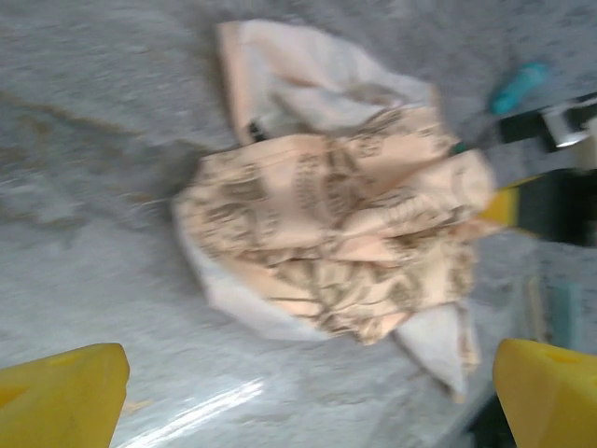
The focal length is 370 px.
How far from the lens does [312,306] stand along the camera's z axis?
237 mm

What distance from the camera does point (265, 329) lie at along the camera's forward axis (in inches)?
8.83

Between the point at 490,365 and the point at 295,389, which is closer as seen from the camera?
the point at 295,389

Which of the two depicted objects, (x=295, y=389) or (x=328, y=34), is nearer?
(x=295, y=389)

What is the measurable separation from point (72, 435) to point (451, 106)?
1.660ft

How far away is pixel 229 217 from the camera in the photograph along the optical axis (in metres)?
0.22

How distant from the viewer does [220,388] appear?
0.22 m

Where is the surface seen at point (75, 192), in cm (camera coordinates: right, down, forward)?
(-11.0, -1.5, 17.6)

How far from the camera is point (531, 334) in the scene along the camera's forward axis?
0.59 meters

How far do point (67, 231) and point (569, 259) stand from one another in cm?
79.7

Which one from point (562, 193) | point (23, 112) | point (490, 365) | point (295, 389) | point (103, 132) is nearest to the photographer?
point (23, 112)

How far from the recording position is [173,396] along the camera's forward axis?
19.7 centimetres

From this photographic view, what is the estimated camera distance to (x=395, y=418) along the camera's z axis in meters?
0.33

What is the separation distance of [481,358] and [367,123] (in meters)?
0.35

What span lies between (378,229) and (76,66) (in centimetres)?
19.7

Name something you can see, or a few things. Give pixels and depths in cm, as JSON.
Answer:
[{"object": "t-shirt", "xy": [336, 233], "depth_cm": 24.0}, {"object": "table", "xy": [217, 407], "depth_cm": 21.4}]

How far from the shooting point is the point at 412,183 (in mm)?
275

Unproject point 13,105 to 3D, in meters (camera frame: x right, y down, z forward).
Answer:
(-0.130, -0.053, 0.163)
